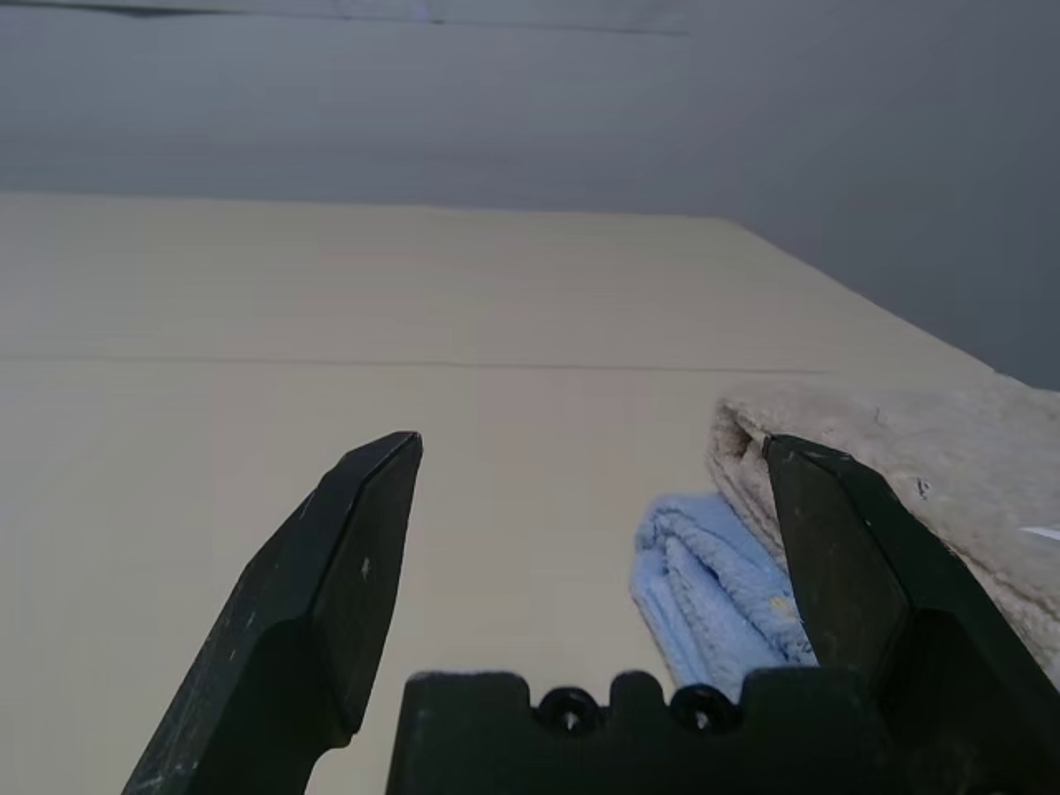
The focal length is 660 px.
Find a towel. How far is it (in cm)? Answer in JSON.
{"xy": [713, 595], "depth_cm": 19.3}
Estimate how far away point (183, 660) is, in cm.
19.3
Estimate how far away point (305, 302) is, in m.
0.52
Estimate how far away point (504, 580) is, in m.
0.24
